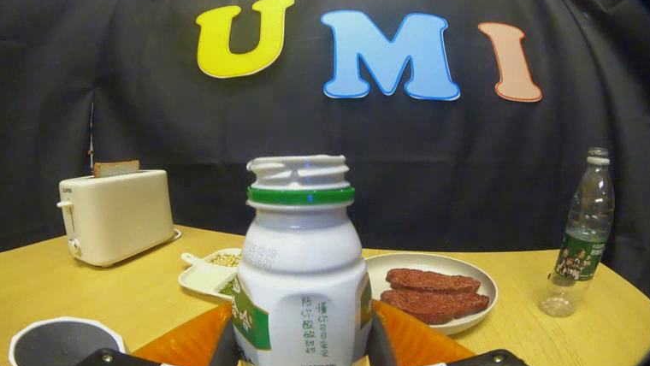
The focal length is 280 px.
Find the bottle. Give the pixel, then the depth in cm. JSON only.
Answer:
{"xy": [300, 304], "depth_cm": 8.7}

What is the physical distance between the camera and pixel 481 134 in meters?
0.619

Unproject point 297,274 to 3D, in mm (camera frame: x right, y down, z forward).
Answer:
(-9, 36, 90)

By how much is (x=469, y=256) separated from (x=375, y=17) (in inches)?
27.19

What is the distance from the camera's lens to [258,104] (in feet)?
2.351

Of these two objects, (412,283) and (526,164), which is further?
(526,164)

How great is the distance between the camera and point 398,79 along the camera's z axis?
63.6 cm

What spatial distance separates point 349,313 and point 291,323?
0.072 feet

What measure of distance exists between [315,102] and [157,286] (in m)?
0.584

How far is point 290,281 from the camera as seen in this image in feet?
0.293

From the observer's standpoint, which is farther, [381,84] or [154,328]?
[381,84]

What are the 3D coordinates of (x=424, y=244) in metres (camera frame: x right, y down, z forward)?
(0.261, 0.181, 0.681)

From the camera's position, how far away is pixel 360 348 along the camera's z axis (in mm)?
100

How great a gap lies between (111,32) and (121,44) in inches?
6.33

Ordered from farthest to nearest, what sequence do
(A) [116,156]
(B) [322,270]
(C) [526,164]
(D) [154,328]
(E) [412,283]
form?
(A) [116,156], (C) [526,164], (E) [412,283], (D) [154,328], (B) [322,270]

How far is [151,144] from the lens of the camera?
31.82 inches

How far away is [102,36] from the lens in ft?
2.580

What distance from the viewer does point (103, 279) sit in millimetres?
298
